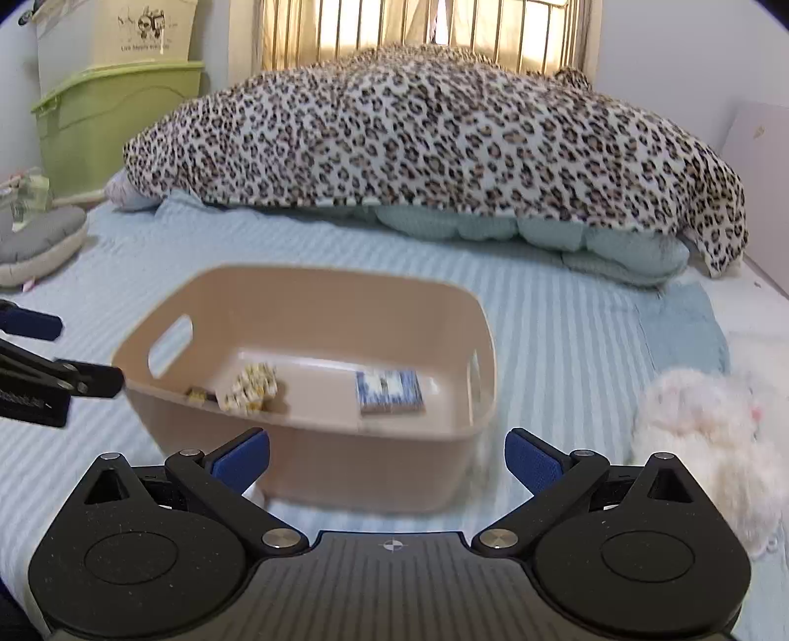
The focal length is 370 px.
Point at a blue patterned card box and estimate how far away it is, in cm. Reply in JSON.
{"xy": [390, 391], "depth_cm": 36.3}
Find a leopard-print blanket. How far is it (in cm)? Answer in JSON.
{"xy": [434, 133], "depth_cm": 58.0}
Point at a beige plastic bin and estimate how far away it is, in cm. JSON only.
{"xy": [316, 444], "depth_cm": 20.9}
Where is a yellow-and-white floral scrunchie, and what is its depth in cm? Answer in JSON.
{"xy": [250, 387], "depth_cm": 33.3}
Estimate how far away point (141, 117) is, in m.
0.90
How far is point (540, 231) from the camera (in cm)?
66.9
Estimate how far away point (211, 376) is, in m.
0.38
